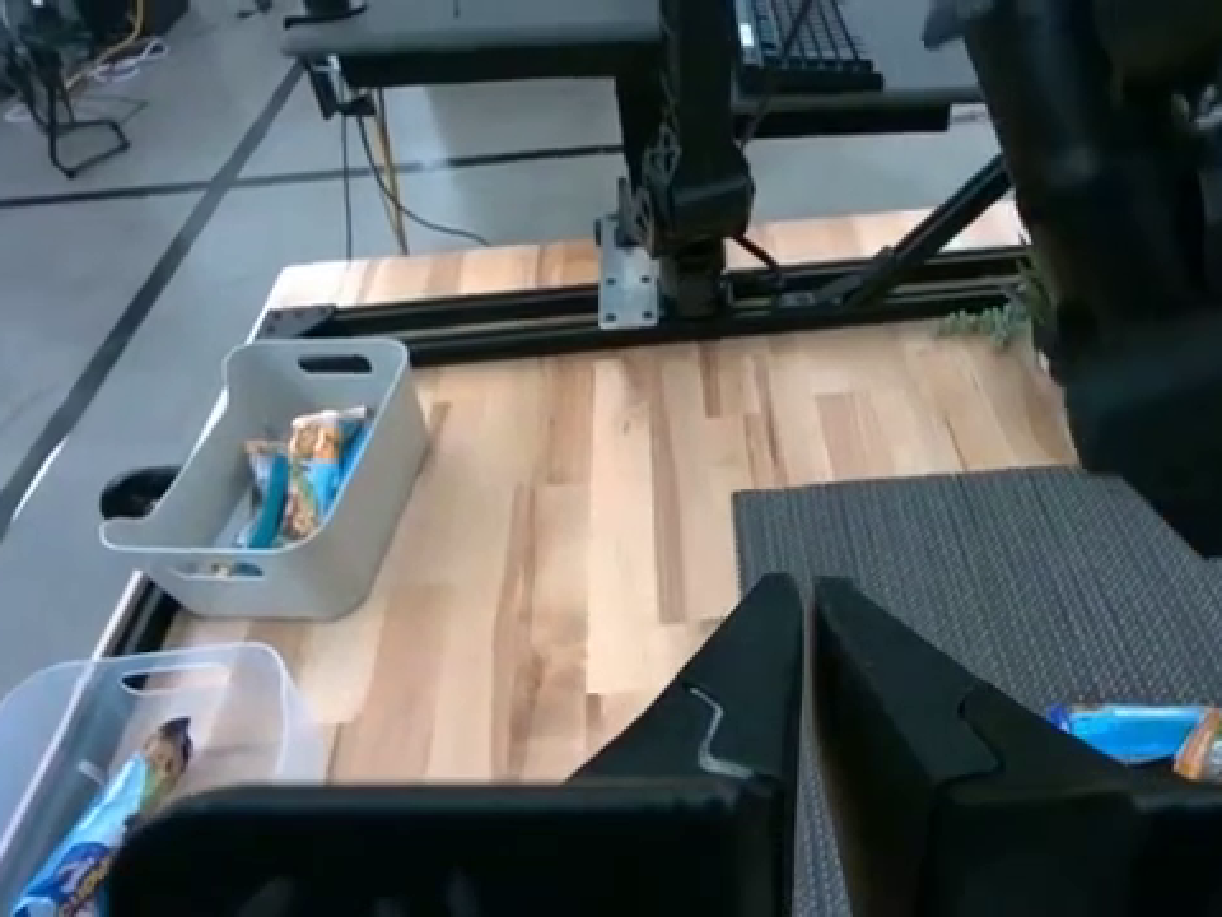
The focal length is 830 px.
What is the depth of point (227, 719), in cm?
47.7
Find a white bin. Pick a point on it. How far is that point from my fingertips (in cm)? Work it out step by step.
Where the fingertips would meet: at (804, 611), depth ≈ 11.0 cm
White bin: at (304, 582), depth ≈ 49.6 cm
Forward = object depth - fingertip depth = 49.6 - 11.0 = 38.6 cm
Right of the fingertips ≈ -26.6 cm
Down from the fingertips ≈ 5.1 cm
Total distance = √(forward² + right² + down²) = √(38.6² + (-26.6)² + 5.1²) = 47.2 cm
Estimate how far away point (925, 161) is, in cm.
245.3
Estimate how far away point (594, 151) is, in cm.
278.3
